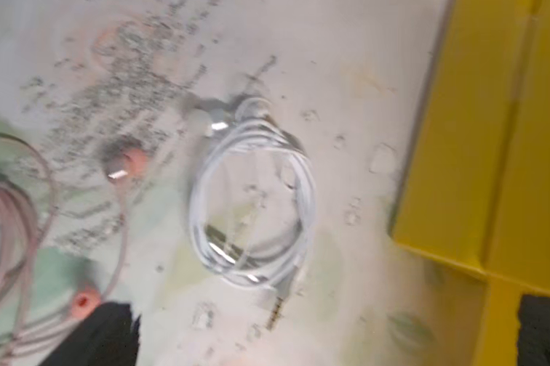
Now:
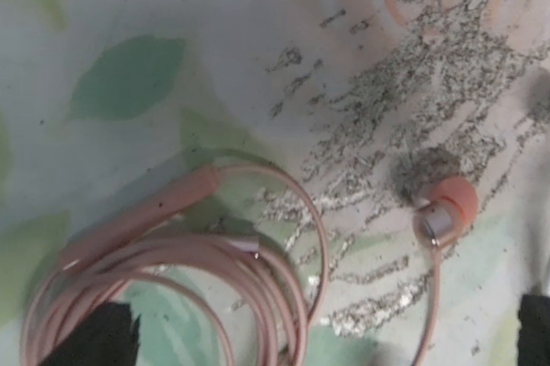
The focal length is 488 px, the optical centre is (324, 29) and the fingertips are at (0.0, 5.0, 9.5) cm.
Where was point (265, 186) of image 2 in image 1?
[16, 154]
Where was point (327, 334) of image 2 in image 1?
[53, 252]
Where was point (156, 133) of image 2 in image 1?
out of view
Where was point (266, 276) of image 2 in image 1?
[12, 206]
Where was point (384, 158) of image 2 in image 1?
[93, 140]
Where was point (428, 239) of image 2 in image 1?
[116, 185]
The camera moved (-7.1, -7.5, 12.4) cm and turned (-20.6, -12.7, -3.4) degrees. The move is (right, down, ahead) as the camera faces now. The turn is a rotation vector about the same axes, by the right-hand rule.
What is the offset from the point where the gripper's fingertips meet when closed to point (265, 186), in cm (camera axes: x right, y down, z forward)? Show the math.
Same point in image 1: (16, 154)
Lens distortion: small
Without the rotation = (16, 154) rotated by (20.6, 12.7, 3.4) degrees = (154, -42)
Shift in y = -42 − 186 = -228 px
Pixels from centre = -42 − 29 = -71 px
Depth = (focal length × move down − pixels from centre × move ahead) / shift = (488 × (-7.5) − (-71) × 12.4) / (-228) = (-3660 − (-880.4)) / (-228) = -2779.6 / (-228) = 12.2 cm
Right of the camera ≈ -1.5 cm
Down from the camera ≈ 3.7 cm
Offset = (right, down, depth) − fingertips = (-1.5, 3.7, 12.2) − (0.0, 5.0, 9.5) = (-1.5, -1.3, 2.7) cm
Is that point where the fingertips would close? no
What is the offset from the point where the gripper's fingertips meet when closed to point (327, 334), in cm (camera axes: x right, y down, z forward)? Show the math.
Same point in image 1: (53, 252)
Lens distortion: small
Without the rotation = (53, 252) rotated by (20.6, 12.7, 3.4) degrees = (191, 42)
Shift in y = 42 − 334 = -292 px
Pixels from centre = 42 − 29 = 13 px
Depth = (focal length × move down − pixels from centre × move ahead) / shift = (488 × (-7.5) − 13 × 12.4) / (-292) = (-3660 − 161.2) / (-292) = -3821.2 / (-292) = 13.1 cm
Right of the camera ≈ 0.1 cm
Down from the camera ≈ 7.6 cm
Offset = (right, down, depth) − fingertips = (0.1, 7.6, 13.1) − (0.0, 5.0, 9.5) = (0.1, 2.6, 3.6) cm
Is that point where the fingertips would close? no
